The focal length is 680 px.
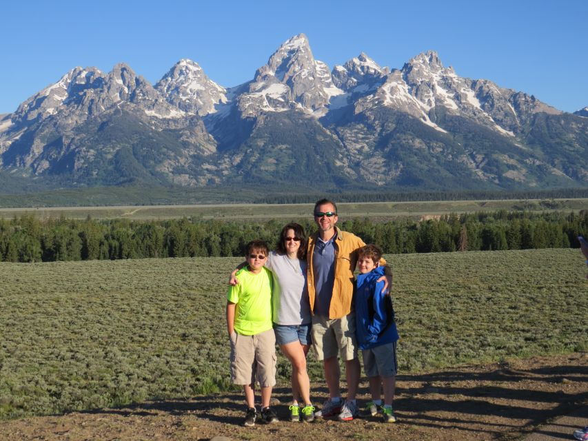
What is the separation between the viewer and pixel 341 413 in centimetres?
846

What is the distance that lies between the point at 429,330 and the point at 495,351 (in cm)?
622

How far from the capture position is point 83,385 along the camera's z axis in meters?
16.0

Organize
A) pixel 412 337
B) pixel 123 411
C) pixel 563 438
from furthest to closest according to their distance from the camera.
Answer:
pixel 412 337, pixel 123 411, pixel 563 438

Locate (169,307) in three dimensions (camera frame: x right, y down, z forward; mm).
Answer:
(-5896, 4144, 32156)

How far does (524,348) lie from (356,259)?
1087 centimetres

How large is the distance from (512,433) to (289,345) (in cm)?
278

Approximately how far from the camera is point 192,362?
18.2 meters

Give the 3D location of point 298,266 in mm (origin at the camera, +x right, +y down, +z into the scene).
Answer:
(59, 565, 8344)

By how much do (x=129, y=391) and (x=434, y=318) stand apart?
14.8 m

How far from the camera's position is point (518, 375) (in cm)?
1116

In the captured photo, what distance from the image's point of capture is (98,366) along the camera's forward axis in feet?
59.9

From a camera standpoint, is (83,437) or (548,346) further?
(548,346)

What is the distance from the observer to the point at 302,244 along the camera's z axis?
27.5 feet

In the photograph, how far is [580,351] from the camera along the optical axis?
48.3 feet

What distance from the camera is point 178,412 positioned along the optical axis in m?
9.74

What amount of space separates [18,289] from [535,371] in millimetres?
36550

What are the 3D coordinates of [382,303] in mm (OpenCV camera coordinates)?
(1066, 1003, 8172)

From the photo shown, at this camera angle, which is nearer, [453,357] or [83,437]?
[83,437]

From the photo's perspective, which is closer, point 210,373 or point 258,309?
point 258,309

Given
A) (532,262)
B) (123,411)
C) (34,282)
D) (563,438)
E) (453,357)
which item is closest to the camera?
(563,438)

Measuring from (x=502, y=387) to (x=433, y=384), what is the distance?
1083 millimetres

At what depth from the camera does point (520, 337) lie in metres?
20.5
